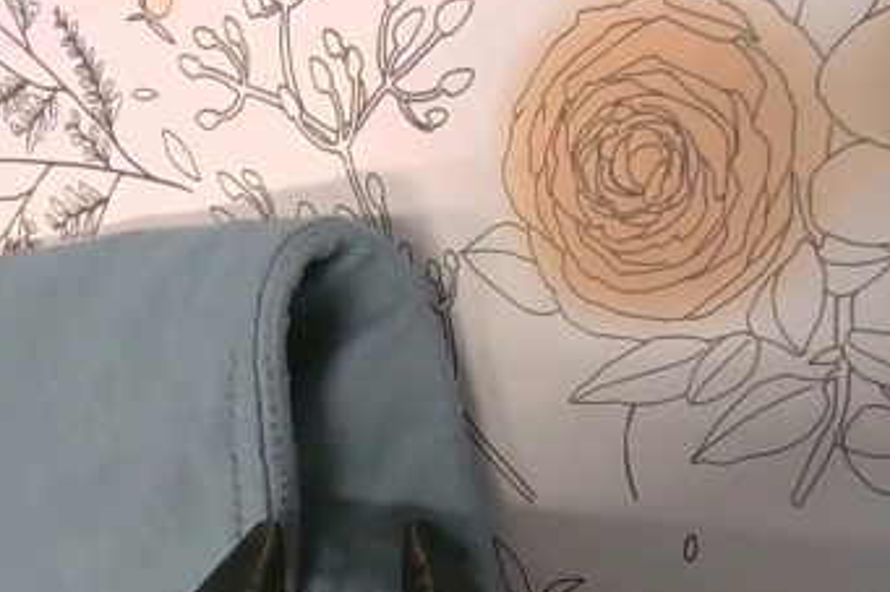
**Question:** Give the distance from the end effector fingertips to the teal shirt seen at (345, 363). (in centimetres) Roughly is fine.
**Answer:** Distance is 3 cm.

